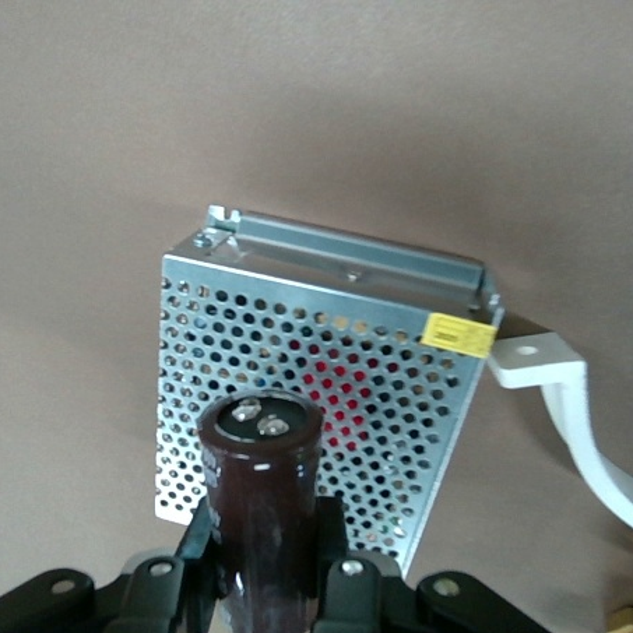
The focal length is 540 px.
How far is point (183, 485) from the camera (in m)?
0.201
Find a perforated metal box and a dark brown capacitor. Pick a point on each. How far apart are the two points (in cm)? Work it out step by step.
Perforated metal box: pixel (326, 377), depth ≈ 16.7 cm
Dark brown capacitor: pixel (260, 519), depth ≈ 12.1 cm
Gap across the image ≈ 3.3 cm
Depth gap = 16.7 - 12.1 = 4.6 cm
Straight-line distance = sqrt(gap across the image^2 + depth gap^2) = sqrt(3.3^2 + 4.6^2) = 5.7 cm
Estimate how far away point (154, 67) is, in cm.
17.3
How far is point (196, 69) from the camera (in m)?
0.171
